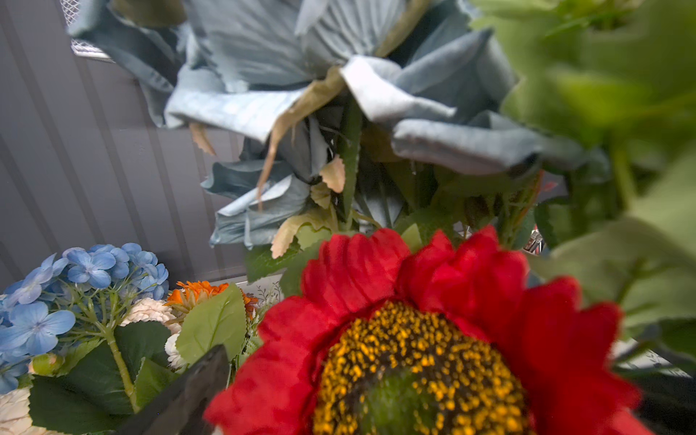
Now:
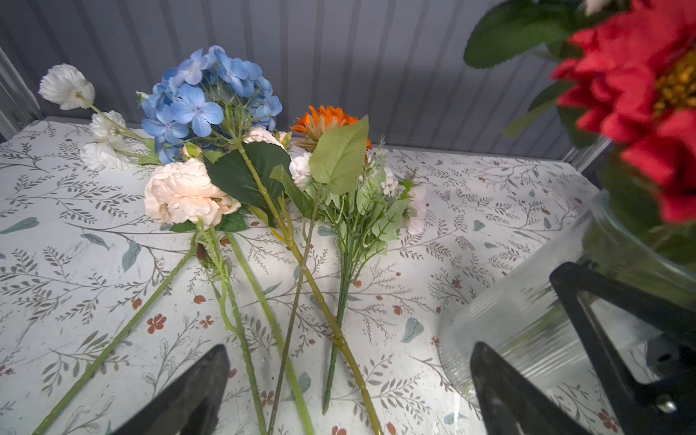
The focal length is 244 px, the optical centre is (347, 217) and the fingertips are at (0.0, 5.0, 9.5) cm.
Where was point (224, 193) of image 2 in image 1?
[53, 430]
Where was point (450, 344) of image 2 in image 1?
out of view
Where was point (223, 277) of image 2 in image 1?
out of view
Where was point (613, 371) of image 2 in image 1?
out of view
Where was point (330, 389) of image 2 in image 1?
out of view
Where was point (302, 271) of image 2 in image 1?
out of view
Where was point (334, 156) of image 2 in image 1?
[208, 328]
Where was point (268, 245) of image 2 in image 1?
out of view
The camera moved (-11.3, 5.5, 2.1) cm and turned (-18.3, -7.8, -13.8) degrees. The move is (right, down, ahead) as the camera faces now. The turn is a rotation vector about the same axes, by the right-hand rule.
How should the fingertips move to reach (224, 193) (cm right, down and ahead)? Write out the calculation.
Match in image 1: (53, 430)
Lens distortion: small
Corrected for the turn = (53, 430) rotated by (18.3, 7.8, 13.8) degrees = (133, 254)
Shift in x = 133 - 224 = -91 px
Pixels from centre = 133 - 347 = -214 px
Depth = (focal length · move right - pixels from centre · move ahead) / shift = (244 · (-11.3) - (-214) · 2.1) / (-91) = (-2757.2 - (-449.4)) / (-91) = -2307.8 / (-91) = 25.4 cm
Right of the camera = (x - centre x) · depth / focal length = (224 - 347) · 25.4 / 244 = -12.8 cm
Down from the camera = (y - centre y) · depth / focal length = (193 - 217) · 25.4 / 244 = -2.5 cm
From the fingertips = (right, down, depth) - fingertips = (-12.8, -2.5, 25.4) - (0.0, 5.0, 9.5) = (-12.8, -7.5, 15.9) cm
Is that point where the fingertips would close? no
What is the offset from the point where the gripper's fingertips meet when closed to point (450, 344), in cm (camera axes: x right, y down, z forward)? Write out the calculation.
Match in image 1: out of view, so can't triangulate
Depth ≈ 25.1 cm
Right of the camera ≈ 10.6 cm
Down from the camera ≈ 12.3 cm
From the fingertips = (right, down, depth) - fingertips = (10.6, 12.3, 25.1) - (0.0, 5.0, 9.5) = (10.6, 7.3, 15.6) cm
Is that point where the fingertips would close? no
